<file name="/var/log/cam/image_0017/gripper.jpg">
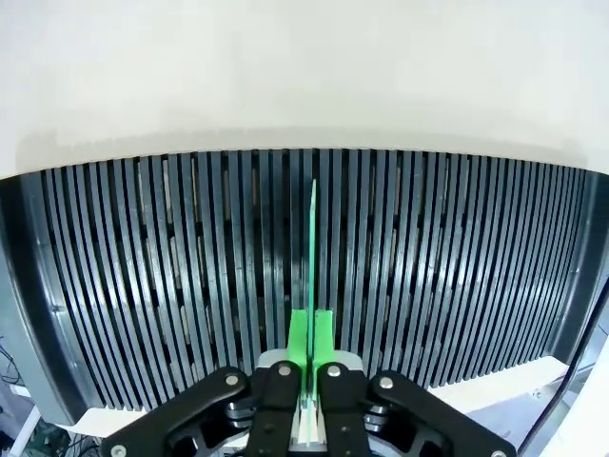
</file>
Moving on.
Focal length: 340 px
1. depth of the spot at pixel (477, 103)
0.200 m
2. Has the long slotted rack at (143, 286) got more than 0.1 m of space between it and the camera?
Yep
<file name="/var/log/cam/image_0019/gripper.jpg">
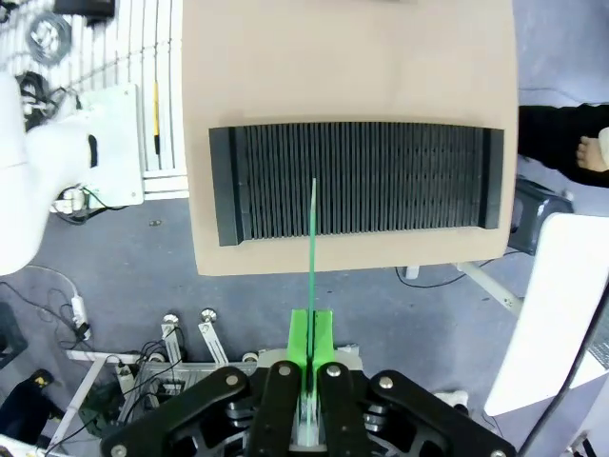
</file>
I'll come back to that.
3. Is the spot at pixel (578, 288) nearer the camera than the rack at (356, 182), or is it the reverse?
The rack at (356, 182)
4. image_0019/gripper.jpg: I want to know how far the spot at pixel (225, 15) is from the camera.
0.444 m
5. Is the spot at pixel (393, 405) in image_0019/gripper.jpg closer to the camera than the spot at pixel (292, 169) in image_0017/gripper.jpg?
Yep
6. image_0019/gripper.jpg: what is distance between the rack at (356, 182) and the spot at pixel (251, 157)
0.167 m
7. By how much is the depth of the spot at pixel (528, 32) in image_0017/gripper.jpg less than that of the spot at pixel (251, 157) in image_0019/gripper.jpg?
0.314 m
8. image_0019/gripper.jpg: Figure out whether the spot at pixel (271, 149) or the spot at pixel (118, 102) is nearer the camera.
The spot at pixel (271, 149)
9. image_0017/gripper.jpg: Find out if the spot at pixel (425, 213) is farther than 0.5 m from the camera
Nope
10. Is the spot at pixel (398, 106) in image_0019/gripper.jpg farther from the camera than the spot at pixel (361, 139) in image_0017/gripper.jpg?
Yep
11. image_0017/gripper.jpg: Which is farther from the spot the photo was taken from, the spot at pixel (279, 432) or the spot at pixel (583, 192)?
The spot at pixel (583, 192)
